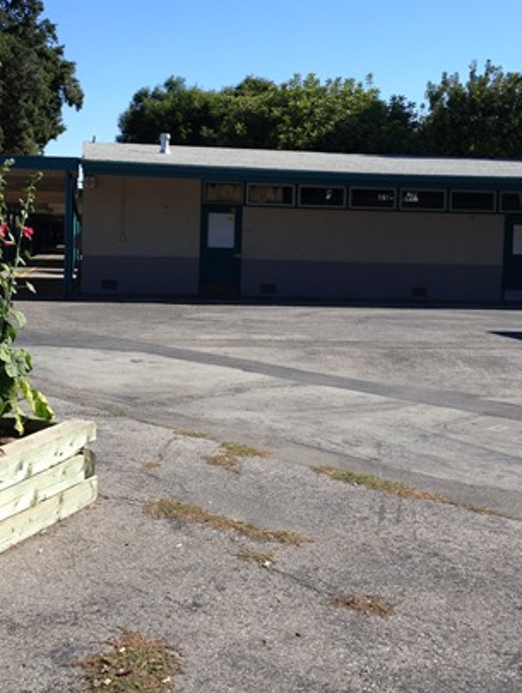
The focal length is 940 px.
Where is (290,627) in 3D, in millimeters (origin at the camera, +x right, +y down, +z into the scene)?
(128, 1247, 4276)

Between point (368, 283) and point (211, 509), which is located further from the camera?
point (368, 283)

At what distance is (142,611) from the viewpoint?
14.3ft

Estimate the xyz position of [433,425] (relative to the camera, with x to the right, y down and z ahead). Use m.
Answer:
(1.65, 0.75, 9.14)

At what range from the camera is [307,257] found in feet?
79.9

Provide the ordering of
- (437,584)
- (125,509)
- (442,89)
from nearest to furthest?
(437,584) → (125,509) → (442,89)

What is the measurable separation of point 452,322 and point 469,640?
15.6 m

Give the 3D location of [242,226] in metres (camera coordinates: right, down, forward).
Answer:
(-0.48, -3.06, 24.00)

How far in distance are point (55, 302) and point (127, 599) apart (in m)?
17.3

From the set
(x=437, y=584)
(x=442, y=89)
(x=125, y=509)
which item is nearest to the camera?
(x=437, y=584)

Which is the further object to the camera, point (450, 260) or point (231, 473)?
point (450, 260)

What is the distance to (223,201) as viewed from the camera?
941 inches

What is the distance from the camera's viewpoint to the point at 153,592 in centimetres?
459

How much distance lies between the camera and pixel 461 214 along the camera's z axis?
2476 centimetres

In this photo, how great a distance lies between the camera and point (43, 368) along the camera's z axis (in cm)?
1165

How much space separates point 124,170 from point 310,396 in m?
12.6

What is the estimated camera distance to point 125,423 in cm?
846

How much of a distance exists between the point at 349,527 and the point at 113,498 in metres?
1.52

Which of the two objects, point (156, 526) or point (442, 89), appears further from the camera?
point (442, 89)

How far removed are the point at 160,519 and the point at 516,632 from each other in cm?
222

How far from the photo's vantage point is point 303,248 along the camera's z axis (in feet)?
79.8

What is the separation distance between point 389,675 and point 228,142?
45.3m

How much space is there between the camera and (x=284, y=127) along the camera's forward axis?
4410cm
